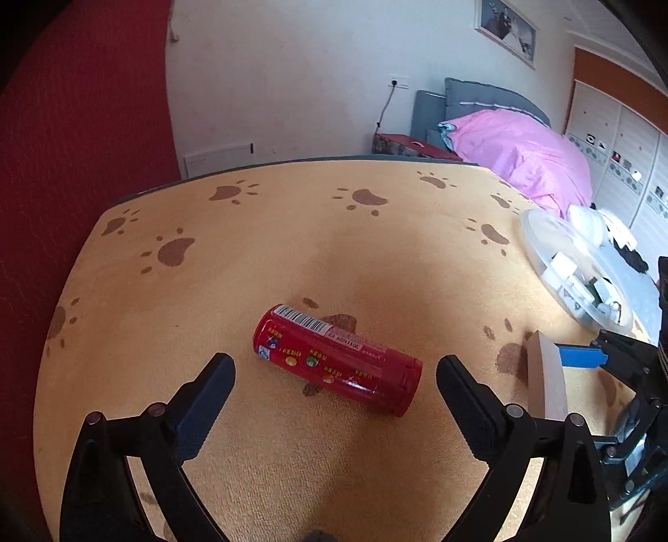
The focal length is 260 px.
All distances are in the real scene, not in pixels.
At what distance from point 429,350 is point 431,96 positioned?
1833mm

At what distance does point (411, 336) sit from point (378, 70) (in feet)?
5.590

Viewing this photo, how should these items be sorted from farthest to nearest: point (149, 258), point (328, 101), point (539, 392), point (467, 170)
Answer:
point (328, 101)
point (467, 170)
point (149, 258)
point (539, 392)

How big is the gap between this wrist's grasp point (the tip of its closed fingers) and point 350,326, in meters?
0.040

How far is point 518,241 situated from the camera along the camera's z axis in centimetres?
27.2

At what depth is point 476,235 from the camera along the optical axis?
0.264 meters

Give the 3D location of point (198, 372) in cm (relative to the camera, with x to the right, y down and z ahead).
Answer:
(-8.3, 5.5, 13.5)

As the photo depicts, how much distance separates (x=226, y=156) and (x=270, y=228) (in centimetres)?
134.9

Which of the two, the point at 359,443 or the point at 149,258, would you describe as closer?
the point at 359,443

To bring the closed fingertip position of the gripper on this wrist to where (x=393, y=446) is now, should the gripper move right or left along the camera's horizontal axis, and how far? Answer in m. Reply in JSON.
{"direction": "right", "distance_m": 0.032}

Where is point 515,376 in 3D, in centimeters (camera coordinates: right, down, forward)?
(13.3, 6.8, 14.5)

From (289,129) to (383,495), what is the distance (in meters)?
1.588

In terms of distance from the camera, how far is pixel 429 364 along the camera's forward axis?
153mm

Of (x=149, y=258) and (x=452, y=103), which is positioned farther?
(x=452, y=103)

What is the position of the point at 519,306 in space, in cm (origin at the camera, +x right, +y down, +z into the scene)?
(17.1, 2.2, 19.3)

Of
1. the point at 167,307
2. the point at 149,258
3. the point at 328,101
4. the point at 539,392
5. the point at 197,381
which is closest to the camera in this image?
the point at 197,381

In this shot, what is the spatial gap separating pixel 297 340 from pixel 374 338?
0.188 ft

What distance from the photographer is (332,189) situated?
0.300 m

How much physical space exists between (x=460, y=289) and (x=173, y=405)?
8.38 inches

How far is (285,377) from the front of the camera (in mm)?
141

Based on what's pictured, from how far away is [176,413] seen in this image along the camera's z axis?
0.208 feet

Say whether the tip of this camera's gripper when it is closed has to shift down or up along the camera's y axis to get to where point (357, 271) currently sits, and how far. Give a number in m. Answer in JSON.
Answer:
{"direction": "up", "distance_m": 0.044}

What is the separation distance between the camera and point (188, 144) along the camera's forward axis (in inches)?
43.82

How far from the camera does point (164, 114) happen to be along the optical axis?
0.801 metres

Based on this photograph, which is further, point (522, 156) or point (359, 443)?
point (522, 156)

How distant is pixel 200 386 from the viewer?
3.14 inches

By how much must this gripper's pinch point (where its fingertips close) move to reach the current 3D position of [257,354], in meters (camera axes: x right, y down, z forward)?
(-0.043, 0.005, 0.006)
